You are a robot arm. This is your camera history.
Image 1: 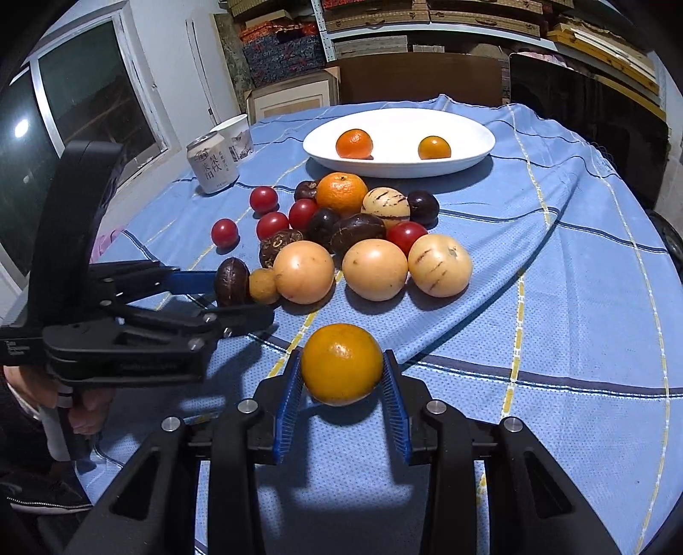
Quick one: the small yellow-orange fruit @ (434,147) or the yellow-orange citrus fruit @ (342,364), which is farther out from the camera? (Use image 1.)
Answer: The small yellow-orange fruit
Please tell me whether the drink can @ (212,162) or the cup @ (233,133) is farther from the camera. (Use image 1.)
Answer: The cup
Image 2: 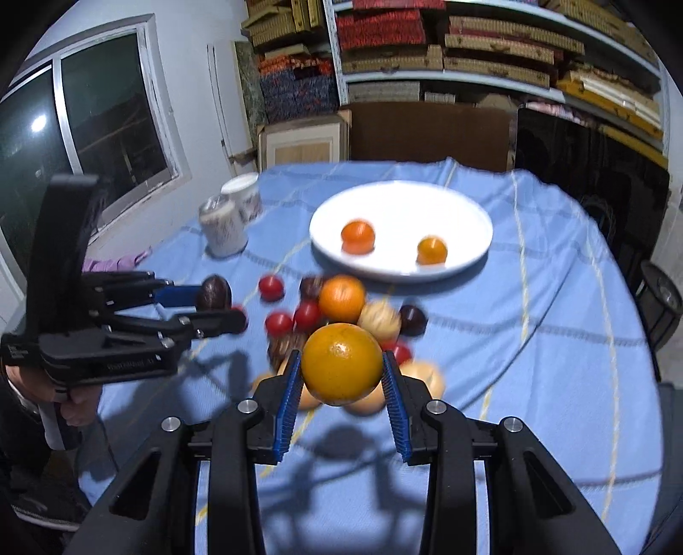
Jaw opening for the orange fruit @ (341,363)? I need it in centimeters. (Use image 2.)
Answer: 3.4 cm
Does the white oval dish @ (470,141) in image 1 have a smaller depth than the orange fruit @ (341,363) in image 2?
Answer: No
